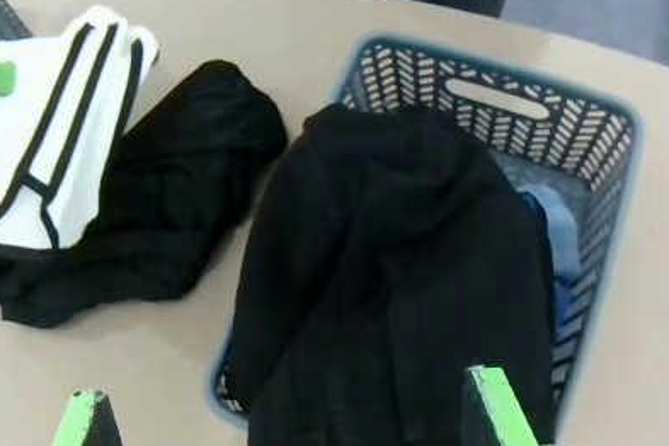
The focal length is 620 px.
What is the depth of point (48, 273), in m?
0.527
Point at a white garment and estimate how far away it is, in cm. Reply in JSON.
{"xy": [5, 177], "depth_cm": 40.1}
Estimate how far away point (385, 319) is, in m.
0.326
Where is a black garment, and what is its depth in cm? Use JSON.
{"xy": [399, 264], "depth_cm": 34.7}
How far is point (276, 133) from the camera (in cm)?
55.3
